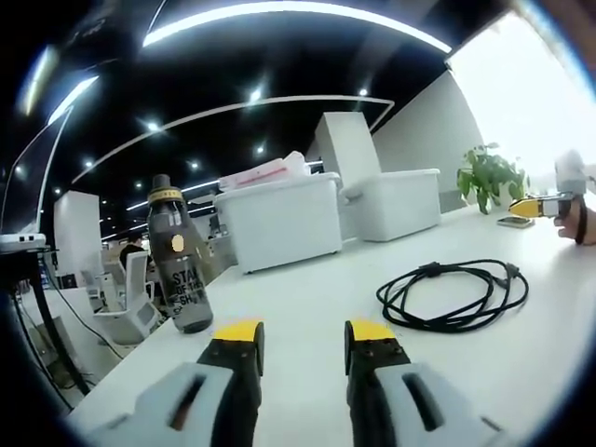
| estimated depth of pixel (431, 182) (metres) | 0.684 |
| greater camera distance (pixel (194, 299), pixel (419, 305)) | pixel (194, 299) |
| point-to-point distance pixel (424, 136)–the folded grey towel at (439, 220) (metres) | Folded grey towel not found. |
| dark bottle pixel | (179, 256) |
| white desk (x, y) | (307, 289) |
